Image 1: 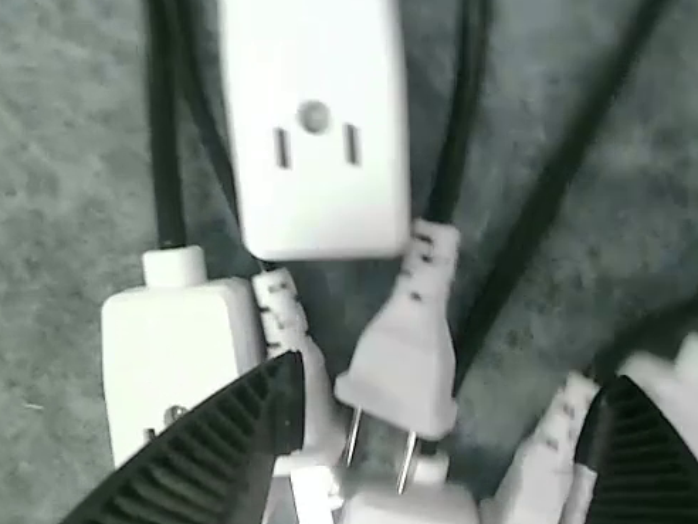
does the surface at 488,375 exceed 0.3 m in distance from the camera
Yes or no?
No
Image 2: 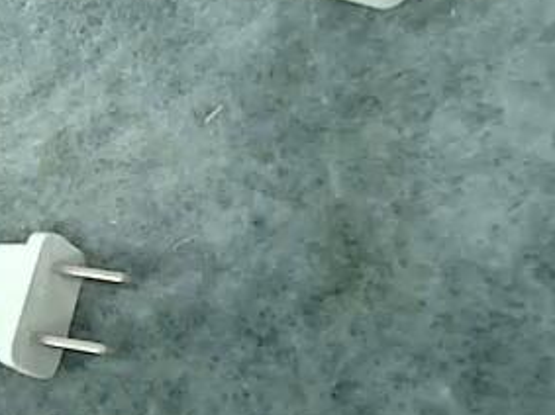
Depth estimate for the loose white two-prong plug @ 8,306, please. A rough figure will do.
Close to 0.14 m.
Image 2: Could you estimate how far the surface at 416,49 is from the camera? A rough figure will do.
Close to 0.16 m.
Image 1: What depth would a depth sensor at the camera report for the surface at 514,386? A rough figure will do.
Somewhere near 0.14 m.
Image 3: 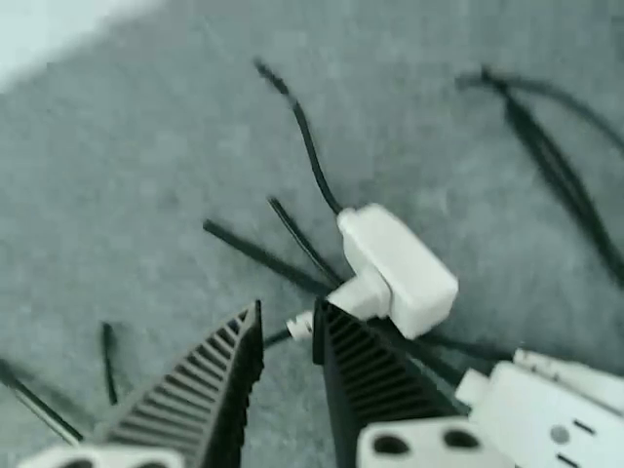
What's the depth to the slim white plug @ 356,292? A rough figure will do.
Roughly 0.16 m.
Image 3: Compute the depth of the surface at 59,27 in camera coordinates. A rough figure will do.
Depth: 0.30 m.
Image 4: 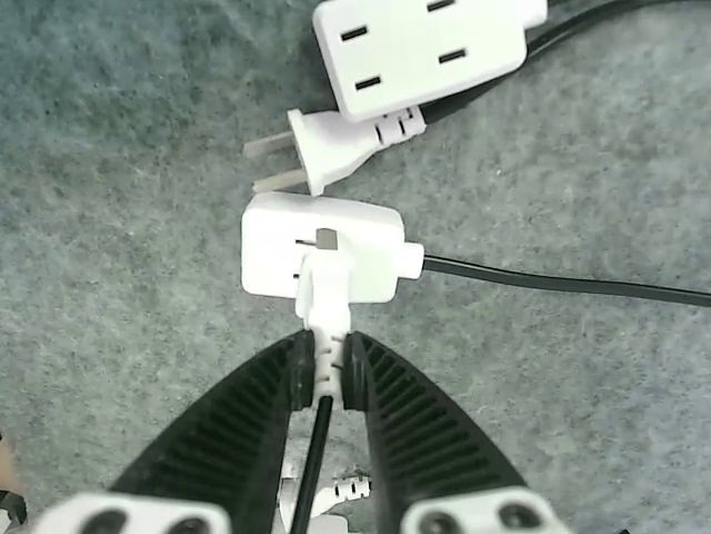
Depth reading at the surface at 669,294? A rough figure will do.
Somewhere near 0.17 m.
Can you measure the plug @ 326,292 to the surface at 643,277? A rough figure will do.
0.11 m
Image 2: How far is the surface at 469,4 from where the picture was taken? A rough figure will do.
0.16 m from the camera.
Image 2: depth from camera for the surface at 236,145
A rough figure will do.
It's 0.16 m away.
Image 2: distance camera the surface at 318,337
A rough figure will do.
I'd estimate 0.15 m.
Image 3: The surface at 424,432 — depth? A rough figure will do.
Depth: 0.07 m.
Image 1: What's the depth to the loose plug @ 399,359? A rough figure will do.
About 0.12 m.
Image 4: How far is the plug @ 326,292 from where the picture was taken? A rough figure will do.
0.14 m, roughly.
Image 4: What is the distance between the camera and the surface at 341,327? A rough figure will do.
It's 0.13 m away.
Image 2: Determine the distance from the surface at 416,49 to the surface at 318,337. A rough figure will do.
Just about 0.05 m.
